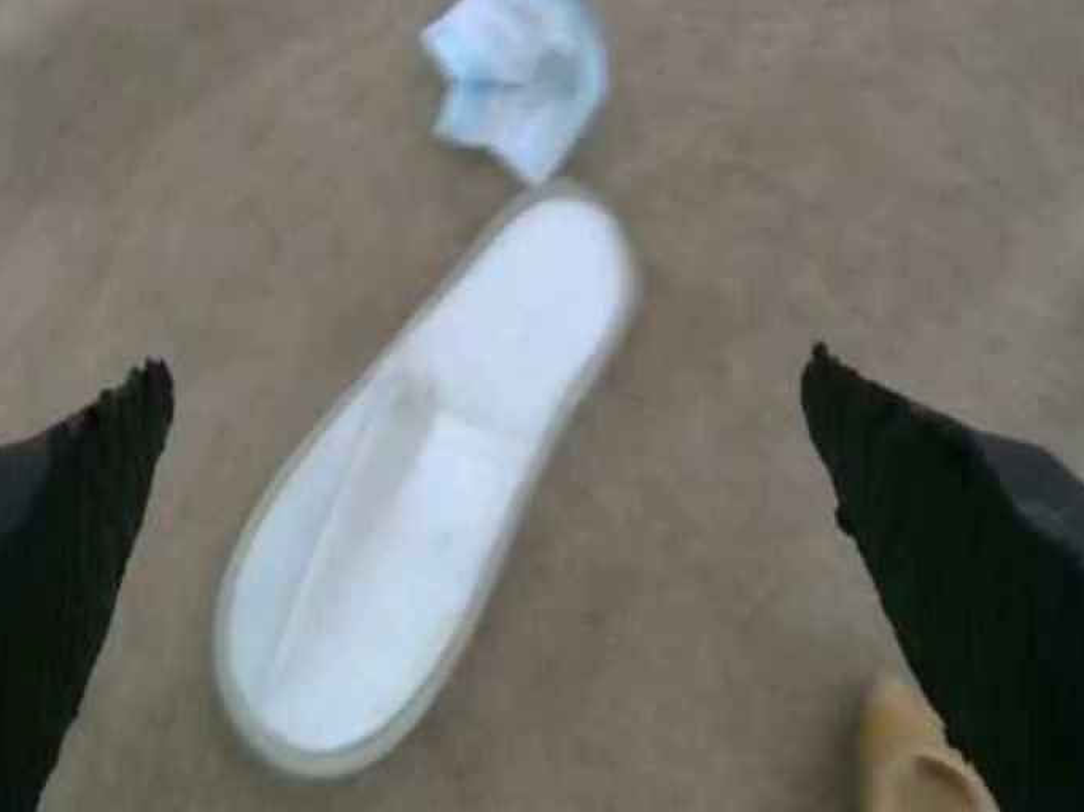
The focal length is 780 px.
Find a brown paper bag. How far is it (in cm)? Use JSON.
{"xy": [936, 808], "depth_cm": 31.5}
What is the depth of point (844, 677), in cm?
37.3
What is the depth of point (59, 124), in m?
0.526
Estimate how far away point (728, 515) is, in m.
0.405
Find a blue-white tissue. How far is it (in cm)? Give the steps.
Position in the image: (520, 69)
Edge pixels: (437, 18), (592, 122)
Size in pixels = √((592 - 437)² + (122 - 18)²) = 187 px
True size ≈ 11.4 cm
Distance from the camera = focal length · true size / size in pixels = 780 · 11.4 / 187 = 47.6 cm
